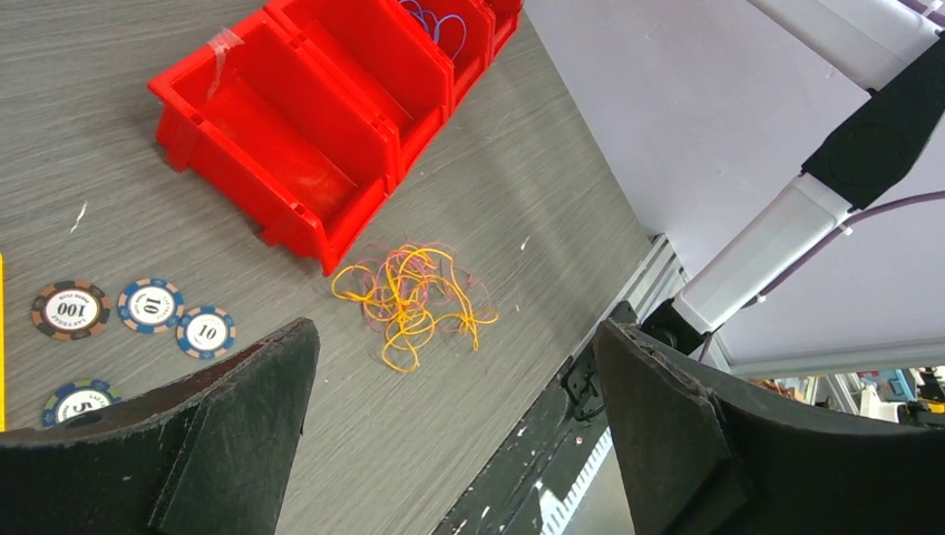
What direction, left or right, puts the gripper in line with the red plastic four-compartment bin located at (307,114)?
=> Left.
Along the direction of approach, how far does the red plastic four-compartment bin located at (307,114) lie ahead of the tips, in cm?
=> About 30.5 centimetres.
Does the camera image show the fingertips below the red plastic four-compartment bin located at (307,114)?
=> Yes.
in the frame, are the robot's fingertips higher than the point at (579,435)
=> Yes.
